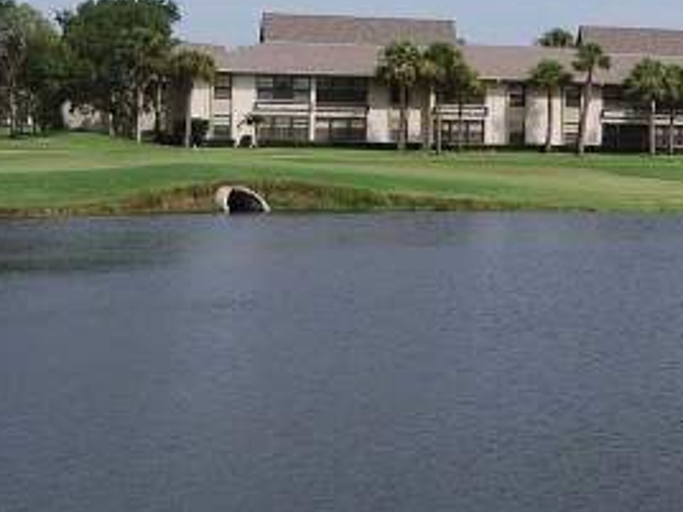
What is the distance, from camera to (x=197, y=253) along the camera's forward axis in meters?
60.1

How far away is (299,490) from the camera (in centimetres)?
2480

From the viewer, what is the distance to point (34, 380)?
34.0m

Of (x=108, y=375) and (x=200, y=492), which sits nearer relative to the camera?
(x=200, y=492)

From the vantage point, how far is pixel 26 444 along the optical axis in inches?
1106

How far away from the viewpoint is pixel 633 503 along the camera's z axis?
2403 cm

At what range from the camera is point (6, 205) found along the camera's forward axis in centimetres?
7531

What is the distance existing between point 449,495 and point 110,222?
50.4m

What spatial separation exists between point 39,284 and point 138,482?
25.6 metres

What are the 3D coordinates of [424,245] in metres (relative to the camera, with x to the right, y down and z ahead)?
(3.17, -0.40, 63.42)

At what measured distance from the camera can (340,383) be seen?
3333 cm

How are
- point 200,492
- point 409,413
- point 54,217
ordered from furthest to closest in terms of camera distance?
1. point 54,217
2. point 409,413
3. point 200,492

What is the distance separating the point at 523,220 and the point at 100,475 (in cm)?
5313

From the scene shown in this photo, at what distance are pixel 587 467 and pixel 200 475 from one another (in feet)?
19.6

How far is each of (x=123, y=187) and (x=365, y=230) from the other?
15076 millimetres

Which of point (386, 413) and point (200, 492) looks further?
point (386, 413)

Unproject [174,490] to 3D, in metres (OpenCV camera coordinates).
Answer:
(-2.41, 3.41, 24.92)

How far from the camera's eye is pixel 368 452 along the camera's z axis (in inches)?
1066

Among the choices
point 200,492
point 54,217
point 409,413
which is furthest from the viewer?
point 54,217

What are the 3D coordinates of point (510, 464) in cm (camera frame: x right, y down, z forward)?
(267, 327, 2622)

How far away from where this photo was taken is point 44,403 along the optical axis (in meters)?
31.6

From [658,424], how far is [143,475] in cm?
931
